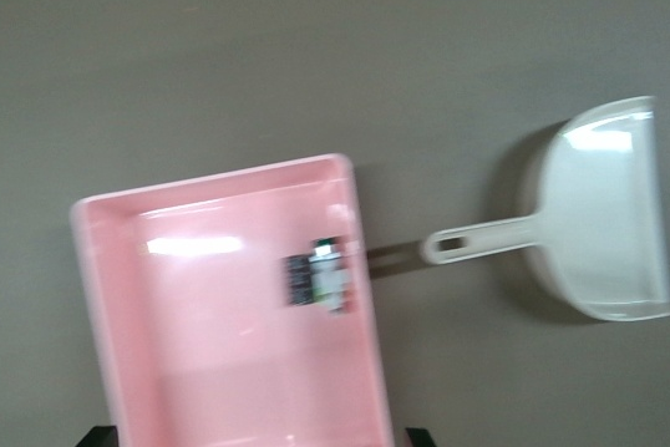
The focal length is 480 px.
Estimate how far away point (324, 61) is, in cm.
51.5
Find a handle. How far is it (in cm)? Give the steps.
Location: (450, 245)
Opposite edges: (420, 251), (535, 230)
Size in pixels = sqrt((535 - 420)**2 + (251 - 230)**2) = 117 px
True size ~ 11.6 cm
Depth = focal length * true size / size in pixels = 480 * 11.6 / 117 = 47.6 cm
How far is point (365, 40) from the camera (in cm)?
51.4
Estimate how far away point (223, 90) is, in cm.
51.5
